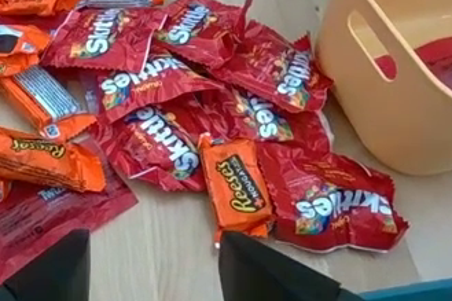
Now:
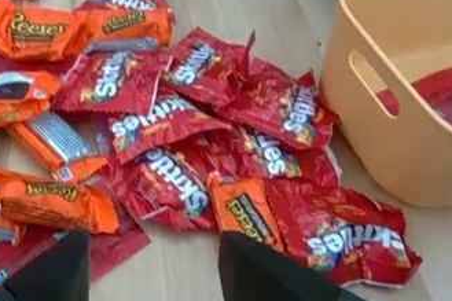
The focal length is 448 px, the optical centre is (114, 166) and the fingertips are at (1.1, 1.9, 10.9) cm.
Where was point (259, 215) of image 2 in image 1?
[249, 177]
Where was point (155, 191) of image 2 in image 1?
[145, 151]
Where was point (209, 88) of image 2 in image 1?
[203, 48]
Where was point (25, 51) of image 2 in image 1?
[14, 4]
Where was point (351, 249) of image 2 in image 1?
[339, 214]
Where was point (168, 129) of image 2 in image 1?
[159, 88]
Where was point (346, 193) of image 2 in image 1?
[337, 158]
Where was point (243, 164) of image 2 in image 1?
[235, 126]
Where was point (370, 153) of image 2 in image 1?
[363, 119]
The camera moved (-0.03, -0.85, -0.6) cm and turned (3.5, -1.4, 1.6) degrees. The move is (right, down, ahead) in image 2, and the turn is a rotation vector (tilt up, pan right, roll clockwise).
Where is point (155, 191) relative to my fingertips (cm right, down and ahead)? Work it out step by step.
Same point in image 1: (145, 151)
Lens distortion: small
Corrected for the turn = (145, 151) rotated by (-3.5, 1.4, -1.6) degrees = (156, 177)
Disparity in y = 177 − 191 = -14 px
Pixels from centre = 177 − 166 = 11 px
Depth = (focal length × move down − pixels from centre × move ahead) / disparity = (448 × (-0.85) − 11 × (-0.6)) / (-14) = (-380.8 − (-6.6)) / (-14) = -374.2 / (-14) = 26.7 cm
Right of the camera = (x − centre x) × depth / focal length = (155 − 114) × 26.7 / 448 = 2.4 cm
Down from the camera = (y − centre y) × depth / focal length = (191 − 166) × 26.7 / 448 = 1.5 cm
From the fingertips = (right, down, depth) − fingertips = (2.4, 1.5, 26.7) − (1.1, 1.9, 10.9) = (1.3, -0.4, 15.8) cm
Between the fingers? no
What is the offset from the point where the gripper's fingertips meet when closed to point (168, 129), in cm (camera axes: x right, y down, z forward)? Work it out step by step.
Same point in image 1: (159, 88)
Lens distortion: small
Corrected for the turn = (159, 88) rotated by (-3.5, 1.4, -1.6) degrees = (168, 114)
Disparity in y = 114 − 129 = -15 px
Pixels from centre = 114 − 166 = -52 px
Depth = (focal length × move down − pixels from centre × move ahead) / disparity = (448 × (-0.85) − (-52) × (-0.6)) / (-15) = (-380.8 − 31.2) / (-15) = -412 / (-15) = 27.5 cm
Right of the camera = (x − centre x) × depth / focal length = (168 − 114) × 27.5 / 448 = 3.3 cm
Down from the camera = (y − centre y) × depth / focal length = (129 − 166) × 27.5 / 448 = -2.3 cm
From the fingertips = (right, down, depth) − fingertips = (3.3, -2.3, 27.5) − (1.1, 1.9, 10.9) = (2.2, -4.2, 16.6) cm
Between the fingers? no
